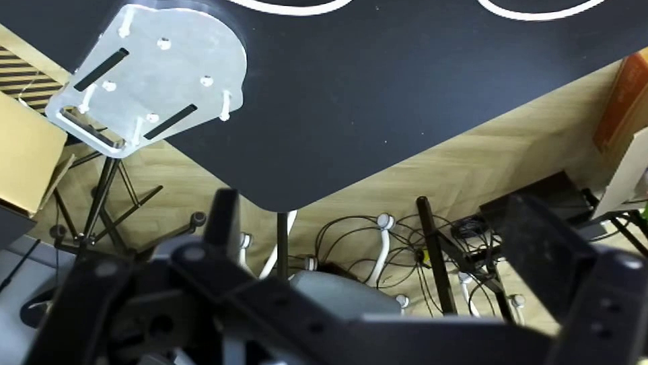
The metal plate: how wide? [inches]

~6.5 inches

